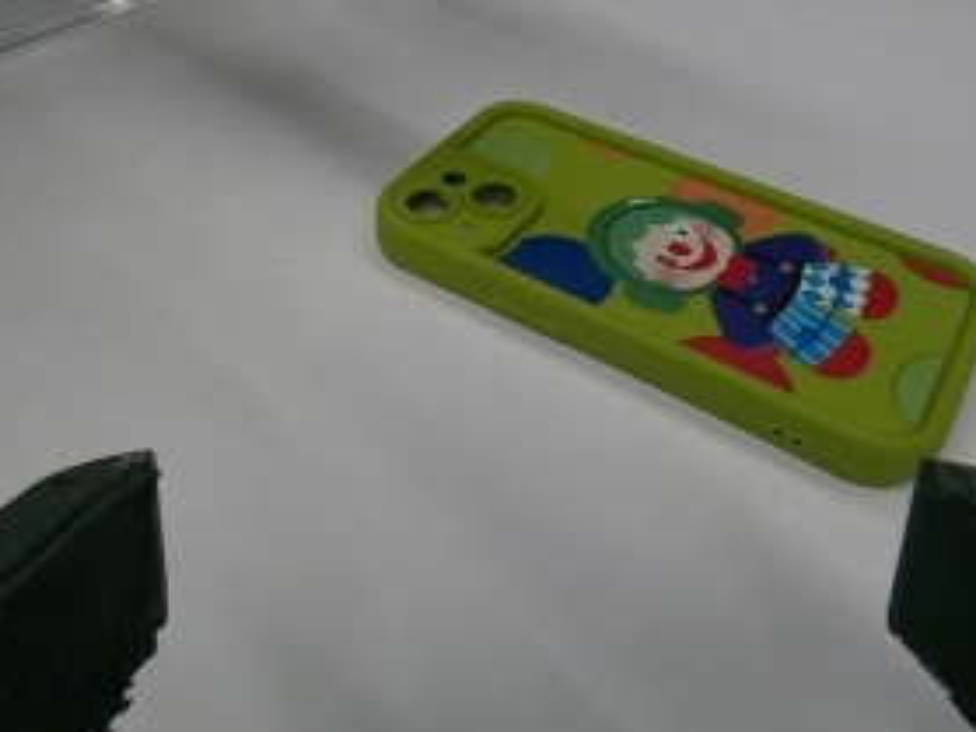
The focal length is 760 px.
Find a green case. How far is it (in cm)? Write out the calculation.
Position in the image: (788, 313)
Edges: (439, 148), (961, 395)
Size in the image = sqrt((961 - 439)**2 + (395 - 148)**2) = 577 px
Real size ~ 14.9 cm
Distance from the camera = focal length * real size / size in the image = 760 * 14.9 / 577 = 19.6 cm
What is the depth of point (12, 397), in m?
0.186
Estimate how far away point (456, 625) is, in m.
0.148
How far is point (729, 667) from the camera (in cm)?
14.2
